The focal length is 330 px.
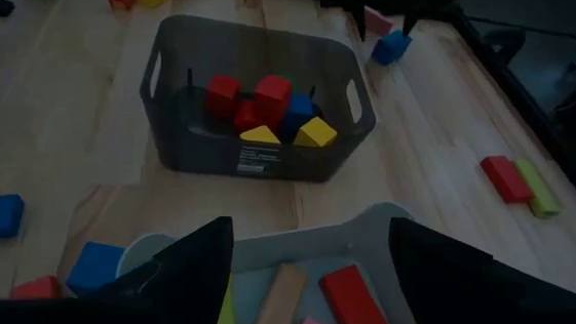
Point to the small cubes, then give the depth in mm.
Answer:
(263,108), 326 mm

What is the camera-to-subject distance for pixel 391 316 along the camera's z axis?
9.88 inches

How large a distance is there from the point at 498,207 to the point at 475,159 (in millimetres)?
70

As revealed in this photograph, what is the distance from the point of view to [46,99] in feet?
1.06

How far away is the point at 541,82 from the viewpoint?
2508mm

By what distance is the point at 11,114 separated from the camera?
0.999ft

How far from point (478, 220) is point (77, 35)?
1.667 feet

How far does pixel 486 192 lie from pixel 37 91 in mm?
497

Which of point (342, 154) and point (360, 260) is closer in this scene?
point (360, 260)

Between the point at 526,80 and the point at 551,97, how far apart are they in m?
0.21

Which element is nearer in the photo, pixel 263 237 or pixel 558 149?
pixel 263 237

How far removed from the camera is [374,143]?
0.40 metres

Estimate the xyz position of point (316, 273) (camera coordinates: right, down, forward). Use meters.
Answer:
(0.023, 0.091, 0.269)

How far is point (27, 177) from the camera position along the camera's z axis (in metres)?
0.27

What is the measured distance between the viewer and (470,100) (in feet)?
1.66

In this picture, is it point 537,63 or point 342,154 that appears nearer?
point 342,154

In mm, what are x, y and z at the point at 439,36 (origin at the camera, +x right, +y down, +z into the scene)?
(279, -231, 619)

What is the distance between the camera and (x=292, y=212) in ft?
1.01
